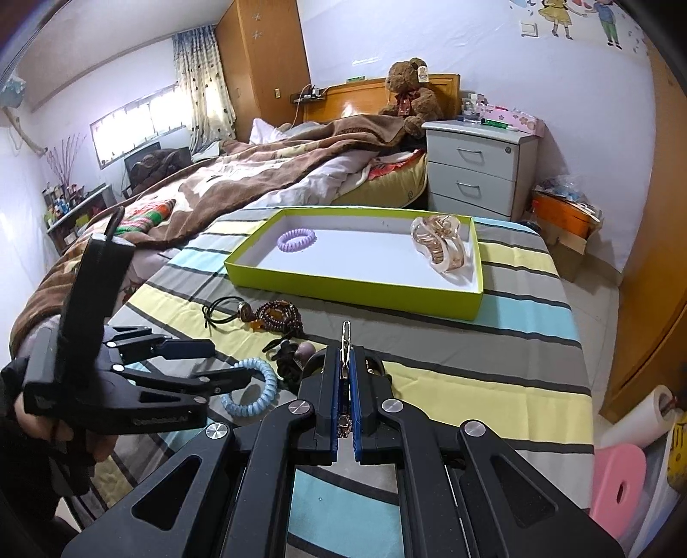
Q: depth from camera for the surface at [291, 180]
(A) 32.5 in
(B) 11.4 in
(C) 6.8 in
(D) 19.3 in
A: A
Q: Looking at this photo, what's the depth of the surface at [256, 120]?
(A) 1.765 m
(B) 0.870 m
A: A
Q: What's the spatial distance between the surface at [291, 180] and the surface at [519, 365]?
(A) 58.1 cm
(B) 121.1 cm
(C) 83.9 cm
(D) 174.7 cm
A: C
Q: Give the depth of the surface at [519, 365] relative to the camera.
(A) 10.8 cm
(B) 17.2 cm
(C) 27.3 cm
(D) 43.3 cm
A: B
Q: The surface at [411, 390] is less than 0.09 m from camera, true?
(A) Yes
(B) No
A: B
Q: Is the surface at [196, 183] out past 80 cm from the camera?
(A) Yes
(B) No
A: A
